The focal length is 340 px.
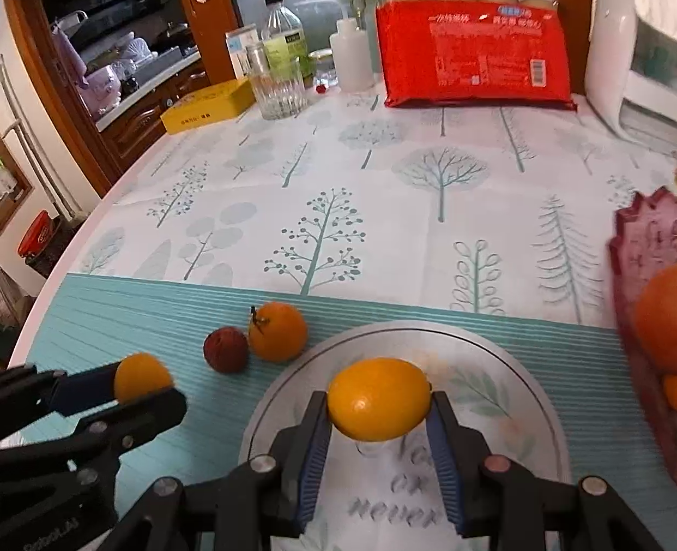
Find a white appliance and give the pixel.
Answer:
(666,64)

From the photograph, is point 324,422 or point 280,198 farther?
point 280,198

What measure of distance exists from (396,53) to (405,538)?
1.624ft

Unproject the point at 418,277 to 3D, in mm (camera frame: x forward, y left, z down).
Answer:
(241, -59, 1)

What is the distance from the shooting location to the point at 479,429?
166 millimetres

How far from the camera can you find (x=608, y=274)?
0.207 m

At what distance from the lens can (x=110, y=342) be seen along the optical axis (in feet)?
0.883

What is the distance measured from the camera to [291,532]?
60 mm

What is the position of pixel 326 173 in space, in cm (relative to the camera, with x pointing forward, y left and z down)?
(34.7, 1.4, -10.9)

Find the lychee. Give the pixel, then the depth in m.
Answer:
(226, 350), 0.208 m

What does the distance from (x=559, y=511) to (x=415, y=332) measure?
0.165 meters

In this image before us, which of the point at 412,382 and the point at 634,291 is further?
the point at 634,291

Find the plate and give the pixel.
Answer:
(487, 375)

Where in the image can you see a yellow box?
(209,105)

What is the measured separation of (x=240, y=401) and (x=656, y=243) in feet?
1.097

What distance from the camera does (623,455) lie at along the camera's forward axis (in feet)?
0.415

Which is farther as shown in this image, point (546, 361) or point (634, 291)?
point (546, 361)

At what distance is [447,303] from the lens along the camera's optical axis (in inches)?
8.79

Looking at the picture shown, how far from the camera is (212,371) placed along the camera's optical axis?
227 millimetres

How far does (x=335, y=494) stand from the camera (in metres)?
0.161

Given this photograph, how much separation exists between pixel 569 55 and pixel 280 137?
1.646 ft

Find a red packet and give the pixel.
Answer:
(473, 61)
